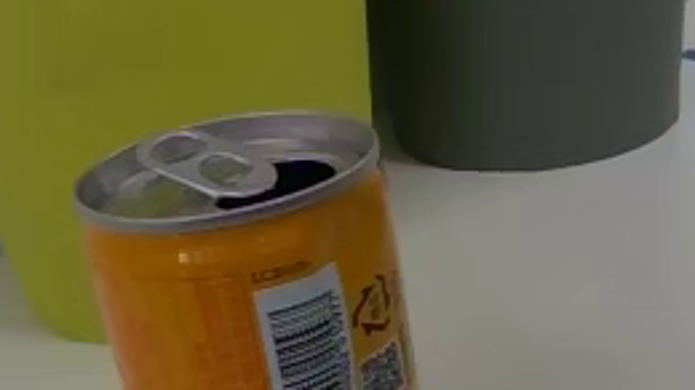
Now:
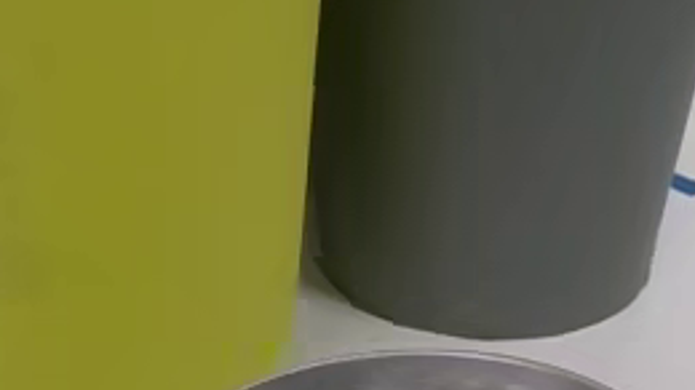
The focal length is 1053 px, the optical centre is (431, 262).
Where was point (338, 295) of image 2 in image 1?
[407, 157]
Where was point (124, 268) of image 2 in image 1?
[225, 60]
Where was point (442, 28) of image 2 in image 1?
out of view
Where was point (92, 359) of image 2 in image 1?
hidden
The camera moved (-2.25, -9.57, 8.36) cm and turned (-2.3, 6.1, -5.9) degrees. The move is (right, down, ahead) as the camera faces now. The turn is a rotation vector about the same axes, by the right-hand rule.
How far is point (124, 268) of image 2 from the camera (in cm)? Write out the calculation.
In image 1: (225, 60)
Lens distortion: small
With the camera's turn undone = (225, 60) rotated by (2.3, -6.1, 5.9) degrees = (129, -17)
Disparity in y = -17 - 268 = -285 px
Pixels from centre = -17 - 262 = -279 px
Depth = (focal length * move down - pixels from centre * move ahead) / disparity = (1053 * (-9.57) - (-279) * 8.36) / (-285) = (-10077.21 - (-2332.44)) / (-285) = -7744.77 / (-285) = 27.2 cm
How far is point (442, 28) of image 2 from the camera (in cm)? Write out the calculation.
In image 1: out of view, so can't triangulate
Depth ~ 37.3 cm
